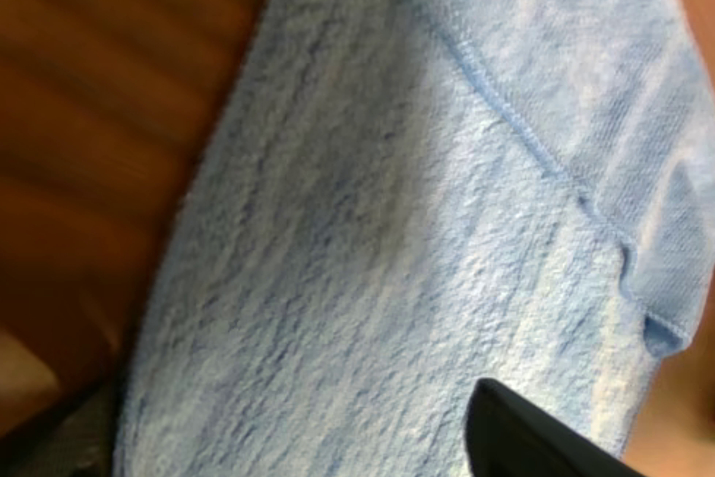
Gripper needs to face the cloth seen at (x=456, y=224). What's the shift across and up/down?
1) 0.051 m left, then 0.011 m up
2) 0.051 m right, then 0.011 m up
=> 2
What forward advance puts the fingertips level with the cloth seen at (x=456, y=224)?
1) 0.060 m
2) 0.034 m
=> 1
